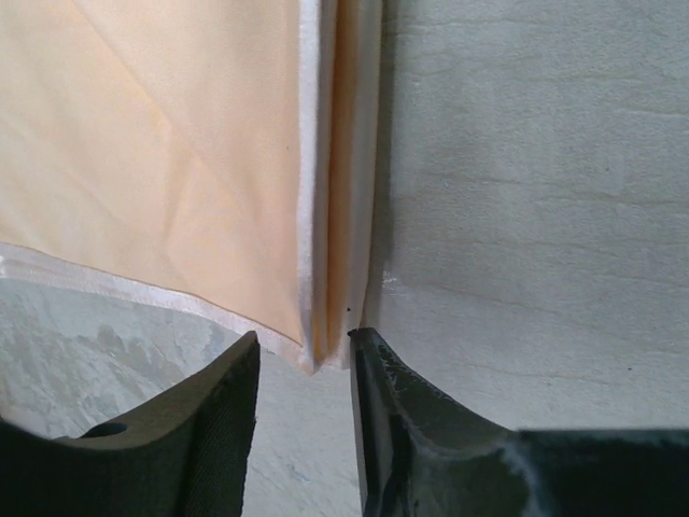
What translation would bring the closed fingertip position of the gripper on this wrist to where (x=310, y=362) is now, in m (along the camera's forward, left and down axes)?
(0.038, 0.003, 0.015)

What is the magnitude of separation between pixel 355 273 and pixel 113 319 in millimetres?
146

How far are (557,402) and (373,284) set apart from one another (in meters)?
0.077

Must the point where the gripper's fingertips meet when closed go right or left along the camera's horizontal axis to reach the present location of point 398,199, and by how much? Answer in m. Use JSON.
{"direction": "right", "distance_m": 0.029}

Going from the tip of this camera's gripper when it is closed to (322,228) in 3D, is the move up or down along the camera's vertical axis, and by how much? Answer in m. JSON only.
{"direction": "up", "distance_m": 0.037}

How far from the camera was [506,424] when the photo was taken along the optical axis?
0.576ft

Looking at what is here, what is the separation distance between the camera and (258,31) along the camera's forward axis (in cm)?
15.2

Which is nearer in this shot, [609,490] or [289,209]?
[609,490]

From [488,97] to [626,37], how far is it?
0.117 feet

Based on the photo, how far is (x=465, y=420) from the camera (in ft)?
0.266

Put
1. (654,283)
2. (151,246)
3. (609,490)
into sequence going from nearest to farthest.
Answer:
(609,490)
(654,283)
(151,246)

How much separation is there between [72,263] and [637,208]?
0.808 feet

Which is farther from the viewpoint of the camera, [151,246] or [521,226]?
[151,246]

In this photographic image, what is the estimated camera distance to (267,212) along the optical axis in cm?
17.7

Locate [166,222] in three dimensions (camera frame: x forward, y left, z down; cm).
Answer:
(20.0, 7.8, -1.6)

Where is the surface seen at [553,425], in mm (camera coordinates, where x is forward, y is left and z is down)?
(168, -76, 61)

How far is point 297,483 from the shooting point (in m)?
0.234

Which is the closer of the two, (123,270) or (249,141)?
(249,141)

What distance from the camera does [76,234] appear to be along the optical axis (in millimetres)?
224

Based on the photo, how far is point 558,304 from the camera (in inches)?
5.94

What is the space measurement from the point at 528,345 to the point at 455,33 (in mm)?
103

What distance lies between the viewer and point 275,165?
0.168 meters

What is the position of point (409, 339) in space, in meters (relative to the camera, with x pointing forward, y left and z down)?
(0.177, -0.025, 0.031)

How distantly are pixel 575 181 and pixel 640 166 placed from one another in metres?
0.016

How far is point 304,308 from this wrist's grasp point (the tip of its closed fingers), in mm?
29

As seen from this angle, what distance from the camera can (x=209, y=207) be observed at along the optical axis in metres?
0.188

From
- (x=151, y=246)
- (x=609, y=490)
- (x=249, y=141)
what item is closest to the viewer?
(x=609, y=490)
